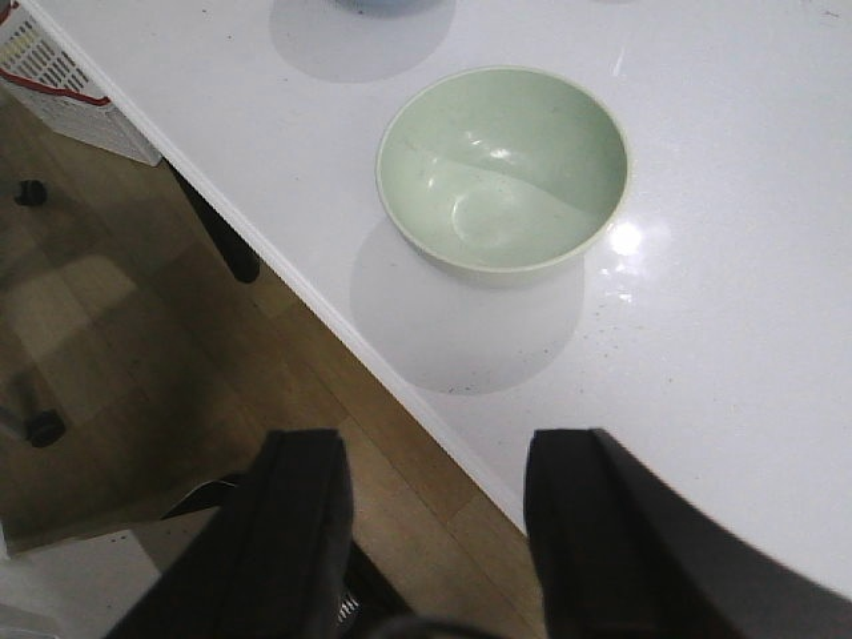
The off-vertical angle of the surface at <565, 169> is 34 degrees.
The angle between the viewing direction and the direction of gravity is 24 degrees.
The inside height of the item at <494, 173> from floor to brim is 5.4 cm.
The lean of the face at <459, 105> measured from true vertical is 19 degrees.
